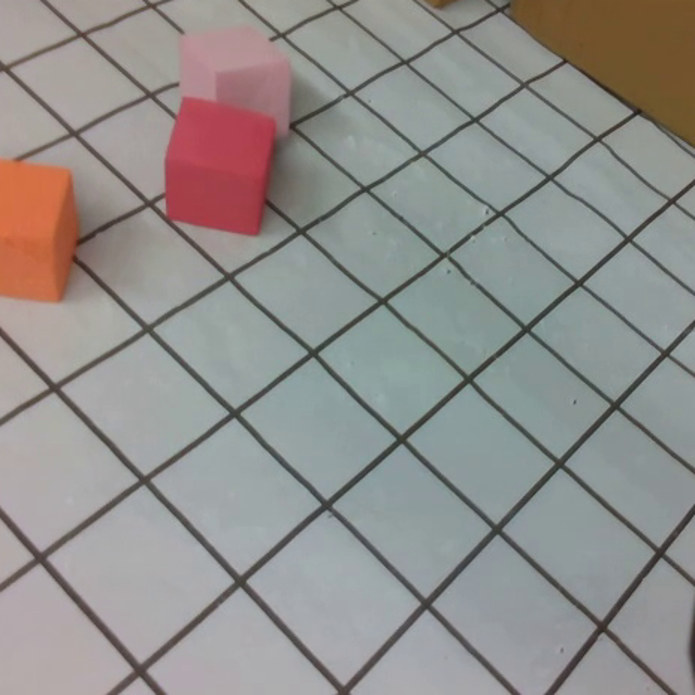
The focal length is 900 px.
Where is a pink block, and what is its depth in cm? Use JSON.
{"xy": [238, 70], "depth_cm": 36.5}
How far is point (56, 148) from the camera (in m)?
0.38
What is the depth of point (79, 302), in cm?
33.6
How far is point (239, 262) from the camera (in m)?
0.36
